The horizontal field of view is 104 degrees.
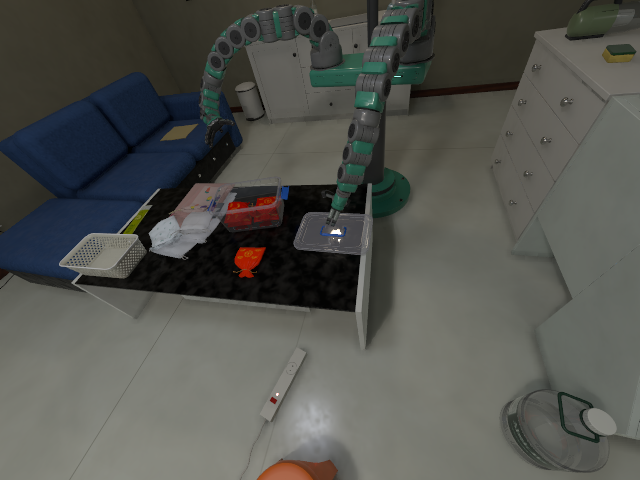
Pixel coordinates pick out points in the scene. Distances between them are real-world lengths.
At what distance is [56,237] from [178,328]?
945mm

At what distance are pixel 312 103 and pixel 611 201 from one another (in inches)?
101.09

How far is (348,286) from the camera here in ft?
3.064

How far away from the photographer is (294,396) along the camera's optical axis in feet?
3.607

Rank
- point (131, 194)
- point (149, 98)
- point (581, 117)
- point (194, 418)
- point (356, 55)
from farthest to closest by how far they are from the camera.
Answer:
1. point (149, 98)
2. point (131, 194)
3. point (356, 55)
4. point (194, 418)
5. point (581, 117)

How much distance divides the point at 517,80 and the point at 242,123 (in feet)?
10.041

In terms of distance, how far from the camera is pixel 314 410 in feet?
3.456

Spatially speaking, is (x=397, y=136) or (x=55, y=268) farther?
(x=397, y=136)

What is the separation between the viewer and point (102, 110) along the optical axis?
1951 millimetres

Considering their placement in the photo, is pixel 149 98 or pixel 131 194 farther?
pixel 149 98

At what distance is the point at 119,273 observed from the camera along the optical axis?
3.674 ft

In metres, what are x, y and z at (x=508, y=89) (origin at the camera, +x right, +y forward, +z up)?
(1.947, 2.581, 1.555)

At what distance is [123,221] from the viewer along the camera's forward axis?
1.549 m

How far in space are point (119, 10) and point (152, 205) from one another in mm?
2728

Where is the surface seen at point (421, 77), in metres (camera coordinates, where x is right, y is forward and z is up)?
(0.448, 1.103, 0.717)

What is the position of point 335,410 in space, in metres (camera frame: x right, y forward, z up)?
(0.065, 1.041, -0.710)

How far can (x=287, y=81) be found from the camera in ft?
8.546

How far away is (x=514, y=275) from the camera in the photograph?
1.289 m

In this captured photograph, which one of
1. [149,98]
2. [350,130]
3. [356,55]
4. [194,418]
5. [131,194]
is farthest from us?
[149,98]

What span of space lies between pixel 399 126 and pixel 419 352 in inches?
84.46

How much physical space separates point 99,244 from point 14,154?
1.075 m

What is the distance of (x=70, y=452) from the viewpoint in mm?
1104

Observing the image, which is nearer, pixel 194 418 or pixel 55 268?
pixel 194 418
